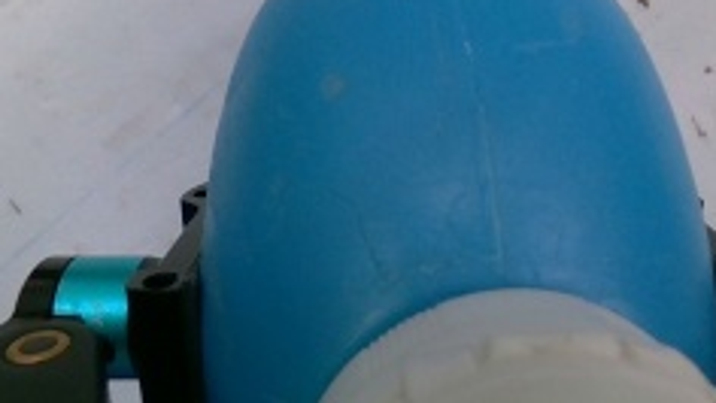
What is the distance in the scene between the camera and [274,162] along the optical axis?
7.8cm

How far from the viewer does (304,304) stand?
0.235 feet

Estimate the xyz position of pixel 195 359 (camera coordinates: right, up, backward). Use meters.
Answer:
(-0.020, -0.020, -0.082)

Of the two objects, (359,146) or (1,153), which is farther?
(1,153)

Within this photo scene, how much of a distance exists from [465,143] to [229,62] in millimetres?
156

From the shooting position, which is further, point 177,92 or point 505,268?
point 177,92

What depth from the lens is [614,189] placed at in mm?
75

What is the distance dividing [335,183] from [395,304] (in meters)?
0.015

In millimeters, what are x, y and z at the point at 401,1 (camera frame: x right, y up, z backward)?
(5, 24, -80)

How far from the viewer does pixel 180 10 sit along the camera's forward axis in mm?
211

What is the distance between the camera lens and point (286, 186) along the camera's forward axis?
0.076m

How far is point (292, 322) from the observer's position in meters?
0.072

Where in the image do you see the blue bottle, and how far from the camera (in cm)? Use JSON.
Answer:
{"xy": [462, 149], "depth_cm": 7.3}

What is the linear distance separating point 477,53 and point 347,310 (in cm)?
3.3

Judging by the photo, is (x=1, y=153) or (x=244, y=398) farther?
(x=1, y=153)

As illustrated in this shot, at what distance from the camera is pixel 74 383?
68 millimetres

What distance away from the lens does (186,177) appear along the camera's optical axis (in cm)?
22.1

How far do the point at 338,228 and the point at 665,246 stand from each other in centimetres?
3.9
